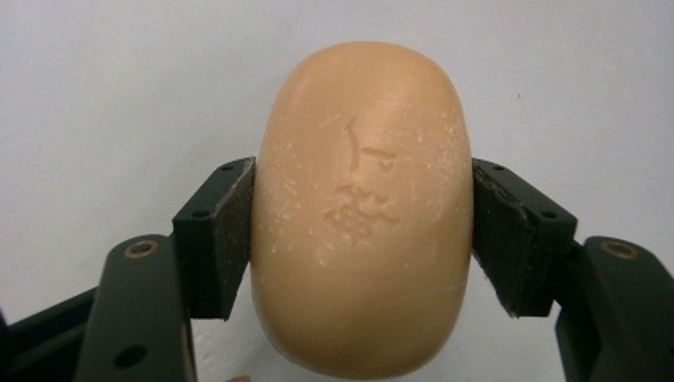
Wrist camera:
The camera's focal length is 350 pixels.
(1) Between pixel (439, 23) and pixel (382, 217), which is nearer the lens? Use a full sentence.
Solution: Of pixel (382, 217) and pixel (439, 23), the shallower in depth is pixel (382, 217).
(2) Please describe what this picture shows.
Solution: The picture shows a rounded tan bar of soap with characters engraved on its surface, positioned between the black jaws of a gripper against a pale, plain surface.
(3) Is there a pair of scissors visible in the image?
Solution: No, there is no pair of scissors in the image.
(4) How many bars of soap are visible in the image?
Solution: One bar of soap.
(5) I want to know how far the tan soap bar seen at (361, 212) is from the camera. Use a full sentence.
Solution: The camera is separated from the tan soap bar seen at (361, 212) by 7.8 cm.
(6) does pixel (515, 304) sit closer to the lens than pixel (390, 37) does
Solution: yes
